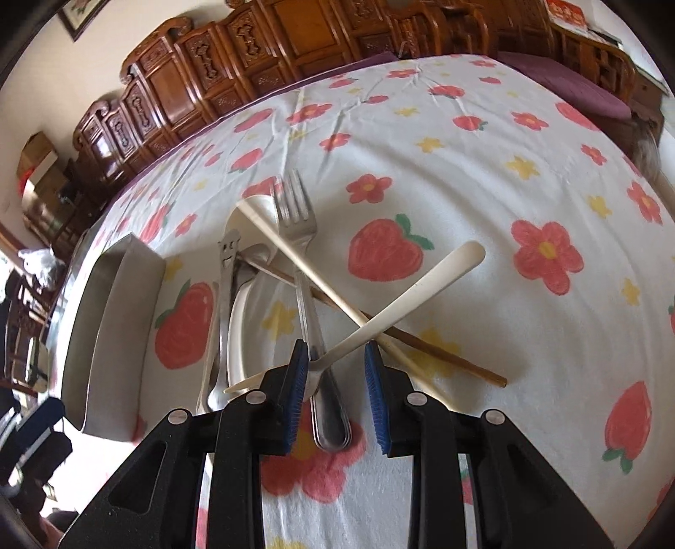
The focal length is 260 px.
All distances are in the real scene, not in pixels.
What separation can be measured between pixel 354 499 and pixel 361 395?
5.6cm

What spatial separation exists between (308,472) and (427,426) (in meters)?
0.082

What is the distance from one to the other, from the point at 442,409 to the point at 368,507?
73 mm

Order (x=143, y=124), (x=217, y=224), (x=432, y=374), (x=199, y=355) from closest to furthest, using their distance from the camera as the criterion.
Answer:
(x=432, y=374)
(x=199, y=355)
(x=217, y=224)
(x=143, y=124)

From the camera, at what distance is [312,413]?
120 mm

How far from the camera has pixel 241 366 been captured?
125 mm

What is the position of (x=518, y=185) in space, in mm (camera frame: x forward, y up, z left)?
(147, 73, -135)

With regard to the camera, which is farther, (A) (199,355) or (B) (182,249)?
(B) (182,249)

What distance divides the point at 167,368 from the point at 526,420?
0.793 feet

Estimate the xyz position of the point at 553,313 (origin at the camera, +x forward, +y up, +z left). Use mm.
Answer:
(103, -16, -117)

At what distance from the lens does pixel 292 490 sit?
0.104 meters

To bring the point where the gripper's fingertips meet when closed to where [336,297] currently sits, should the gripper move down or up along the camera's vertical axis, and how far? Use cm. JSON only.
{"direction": "up", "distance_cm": 3.0}

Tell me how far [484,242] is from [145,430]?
0.953ft

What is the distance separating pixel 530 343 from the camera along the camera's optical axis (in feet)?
0.336

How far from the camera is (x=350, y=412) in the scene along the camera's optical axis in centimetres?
11.8

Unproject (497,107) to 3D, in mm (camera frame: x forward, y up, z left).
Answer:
(202, 204, -185)

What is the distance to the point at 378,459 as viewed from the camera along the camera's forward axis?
0.336ft

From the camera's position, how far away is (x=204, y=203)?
0.271m

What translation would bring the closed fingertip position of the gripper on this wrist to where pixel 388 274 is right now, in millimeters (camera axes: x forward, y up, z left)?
(20, 43, -29)

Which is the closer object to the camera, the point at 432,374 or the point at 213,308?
the point at 432,374

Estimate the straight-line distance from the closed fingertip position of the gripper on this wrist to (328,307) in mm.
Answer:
32

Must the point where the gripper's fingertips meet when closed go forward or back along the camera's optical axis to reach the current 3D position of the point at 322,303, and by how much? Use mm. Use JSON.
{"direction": "forward", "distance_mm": 24}

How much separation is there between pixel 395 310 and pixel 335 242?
89 mm

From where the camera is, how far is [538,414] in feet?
0.277

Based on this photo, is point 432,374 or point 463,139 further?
point 463,139

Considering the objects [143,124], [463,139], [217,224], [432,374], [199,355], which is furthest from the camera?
[143,124]

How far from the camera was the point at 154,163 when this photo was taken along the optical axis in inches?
40.41
